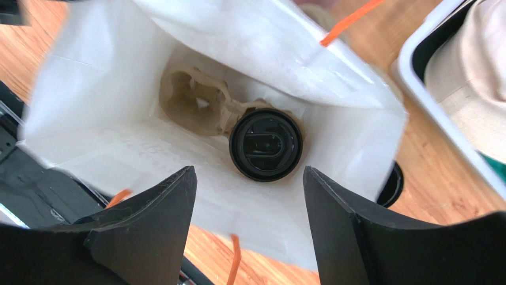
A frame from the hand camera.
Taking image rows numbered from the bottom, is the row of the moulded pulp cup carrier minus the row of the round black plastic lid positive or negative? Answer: Positive.
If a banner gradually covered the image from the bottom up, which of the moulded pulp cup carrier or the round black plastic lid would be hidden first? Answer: The round black plastic lid.
